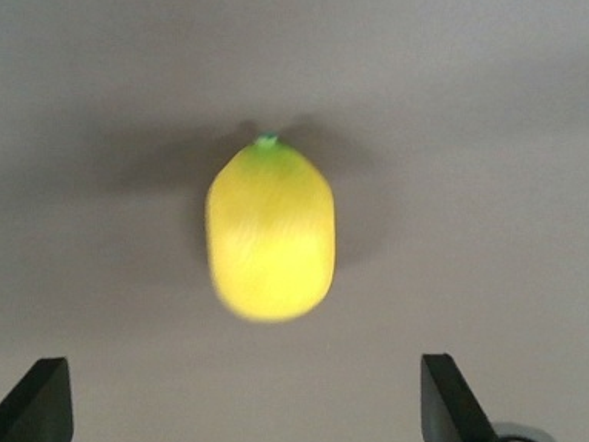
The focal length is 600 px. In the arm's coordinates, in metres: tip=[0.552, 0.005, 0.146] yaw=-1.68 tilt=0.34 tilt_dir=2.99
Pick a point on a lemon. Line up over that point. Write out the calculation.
Lemon: at (269, 228)
Spot straight below the gripper: (264, 151)
Error right in the image ~ 0.004 m
Error up in the image ~ -0.023 m
Image right, in the arm's axes = (cos(yaw), sin(yaw)) = (cos(-1.68), sin(-1.68)) = (-0.109, -0.994)
Image up, in the arm's axes = (-sin(yaw), cos(yaw)) = (0.994, -0.109)
Move = error right * image right + error up * image up = 0.004 * (-0.109, -0.994) + (-0.023) * (0.994, -0.109) = (-0.023, -0.001) m
New position = tip + move = (0.552, 0.005) + (-0.023, -0.001) = (0.529, 0.004) m
Length of the move = sqrt((-0.023)**2 + (-0.001)**2) = 0.023 m
Already lined up (within 0.02 m)? 0.023 >= 0.02, so no
